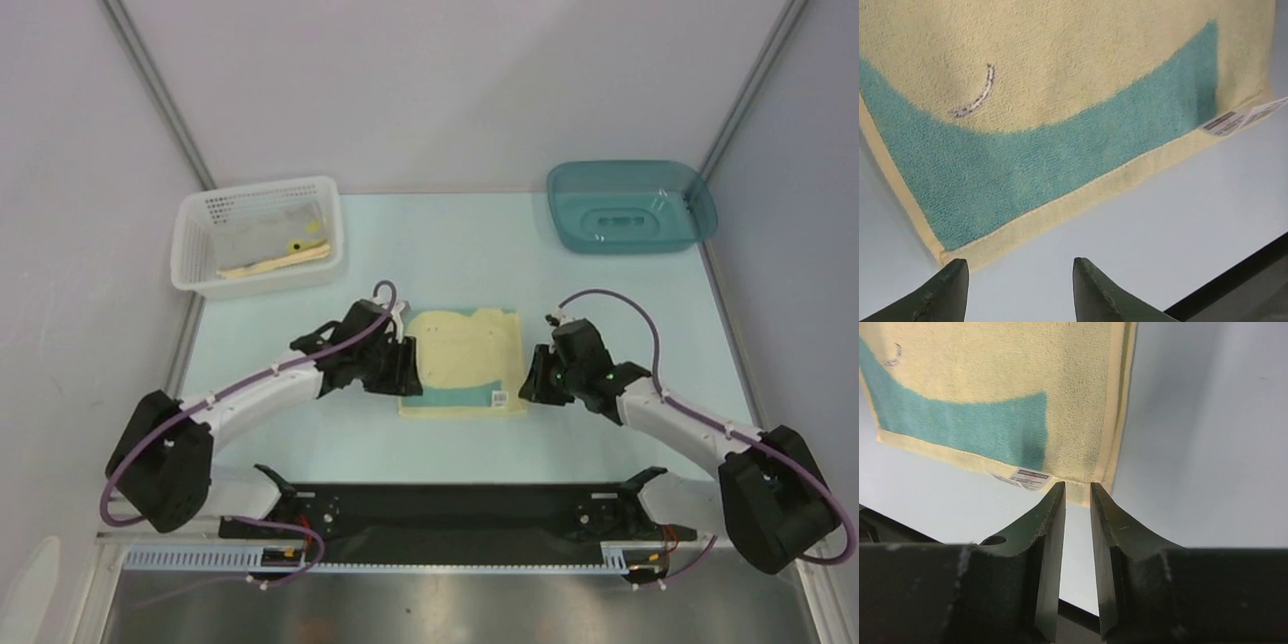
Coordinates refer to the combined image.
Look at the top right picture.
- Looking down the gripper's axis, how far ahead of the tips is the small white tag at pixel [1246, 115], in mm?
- roughly 121 mm
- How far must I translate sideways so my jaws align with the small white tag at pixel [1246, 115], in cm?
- right: 14.4 cm
